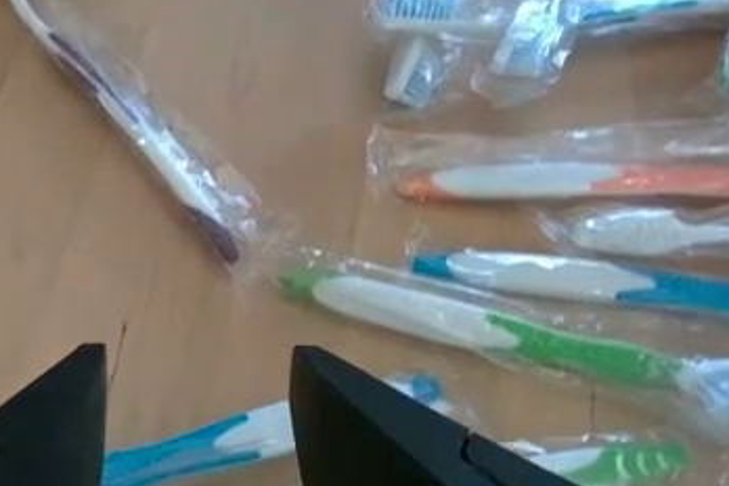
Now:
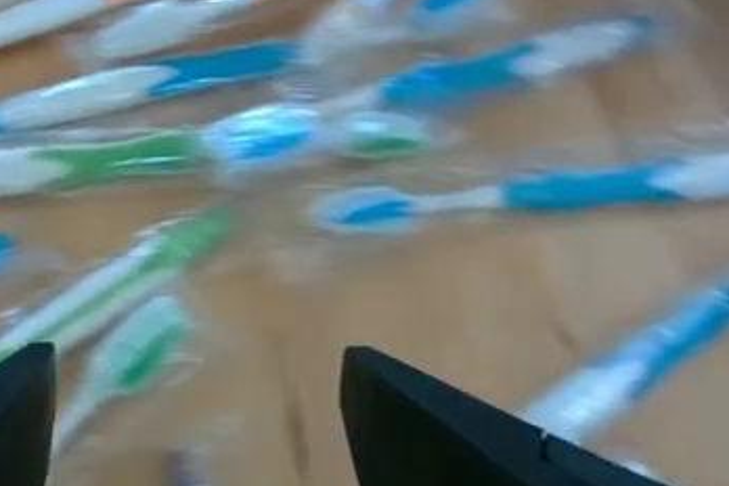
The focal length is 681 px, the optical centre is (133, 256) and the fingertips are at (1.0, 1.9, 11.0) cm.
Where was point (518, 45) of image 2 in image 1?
out of view
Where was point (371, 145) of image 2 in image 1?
out of view
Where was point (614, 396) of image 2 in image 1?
out of view
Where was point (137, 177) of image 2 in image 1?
[586, 376]
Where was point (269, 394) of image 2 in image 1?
out of view
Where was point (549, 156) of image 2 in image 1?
out of view
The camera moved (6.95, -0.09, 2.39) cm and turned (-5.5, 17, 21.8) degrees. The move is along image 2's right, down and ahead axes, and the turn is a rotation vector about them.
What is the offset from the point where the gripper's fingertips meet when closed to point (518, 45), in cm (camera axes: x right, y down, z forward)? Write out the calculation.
Same point in image 1: out of view, so can't triangulate
Depth ≈ 23.1 cm
Right of the camera ≈ 13.2 cm
Down from the camera ≈ -7.3 cm
From the fingertips = (right, down, depth) − fingertips = (13.2, -7.3, 23.1) − (1.0, 1.9, 11.0) = (12.2, -9.2, 12.1) cm
Is that point where the fingertips would close? no
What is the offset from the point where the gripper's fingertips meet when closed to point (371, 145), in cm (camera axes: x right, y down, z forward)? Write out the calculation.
Same point in image 1: out of view, so can't triangulate
Depth ≈ 20.7 cm
Right of the camera = (x − centre x) × depth / focal length = (371 − 133) × 20.7 / 681 = 7.2 cm
Down from the camera = (y − centre y) × depth / focal length = (145 − 256) × 20.7 / 681 = -3.4 cm
From the fingertips = (right, down, depth) − fingertips = (7.2, -3.4, 20.7) − (1.0, 1.9, 11.0) = (6.2, -5.3, 9.7) cm
Is that point where the fingertips would close? no
